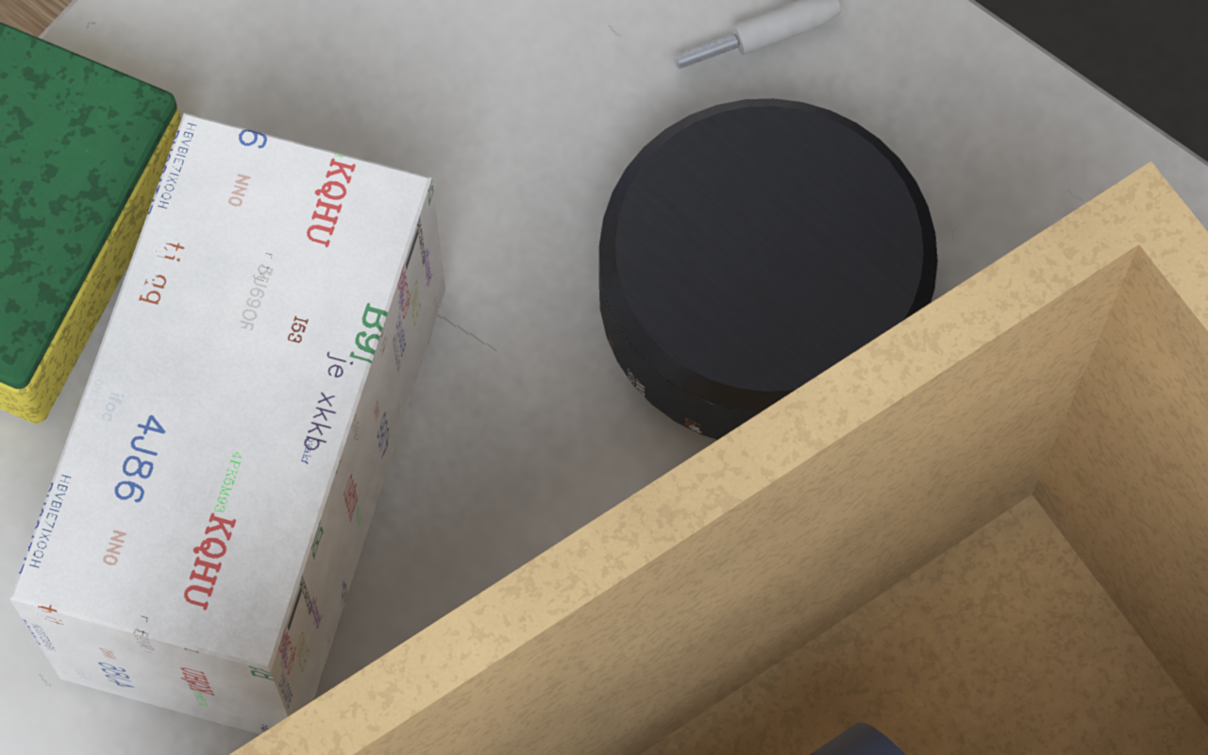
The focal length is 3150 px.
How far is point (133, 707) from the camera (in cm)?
78.1
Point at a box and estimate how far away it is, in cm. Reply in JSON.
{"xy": [236, 427], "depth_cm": 72.8}
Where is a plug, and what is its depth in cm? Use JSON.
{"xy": [764, 30], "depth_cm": 83.6}
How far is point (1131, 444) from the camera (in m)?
0.712
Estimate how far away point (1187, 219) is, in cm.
64.2
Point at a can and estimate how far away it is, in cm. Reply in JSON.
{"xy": [757, 257], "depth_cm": 78.5}
